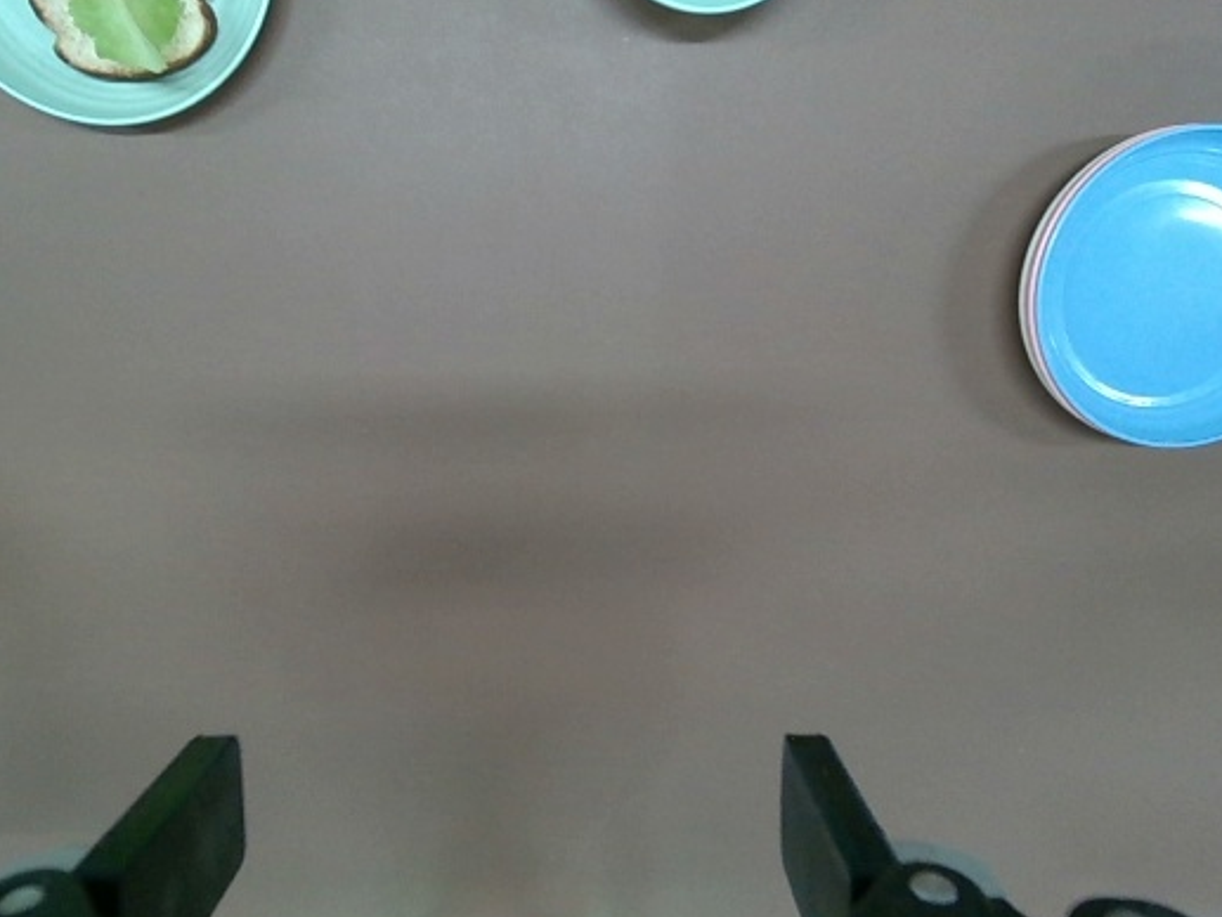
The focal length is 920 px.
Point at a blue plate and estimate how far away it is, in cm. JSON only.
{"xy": [1175, 315], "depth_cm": 58.4}
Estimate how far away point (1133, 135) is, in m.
0.57
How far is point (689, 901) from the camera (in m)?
0.68
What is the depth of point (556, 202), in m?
0.56
